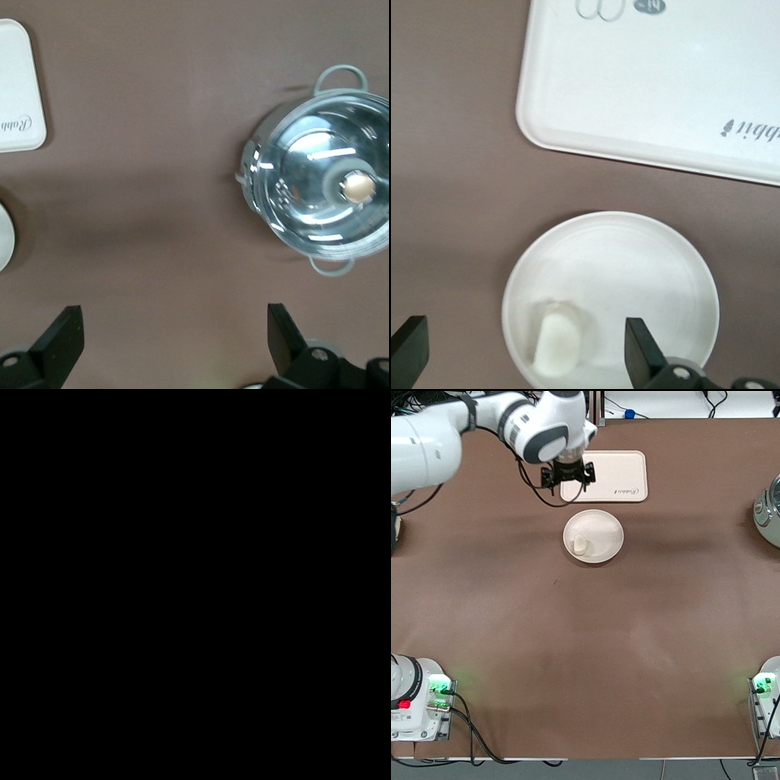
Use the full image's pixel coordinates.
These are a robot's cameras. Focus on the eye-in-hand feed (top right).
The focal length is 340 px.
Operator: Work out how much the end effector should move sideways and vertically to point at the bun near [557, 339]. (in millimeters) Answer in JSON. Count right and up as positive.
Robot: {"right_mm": 19, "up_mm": -69}
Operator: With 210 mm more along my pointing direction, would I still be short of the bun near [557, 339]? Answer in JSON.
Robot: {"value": false}
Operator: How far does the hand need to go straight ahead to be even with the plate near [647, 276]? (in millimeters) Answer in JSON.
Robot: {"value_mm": 157}
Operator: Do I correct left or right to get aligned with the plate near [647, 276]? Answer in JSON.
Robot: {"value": "right"}
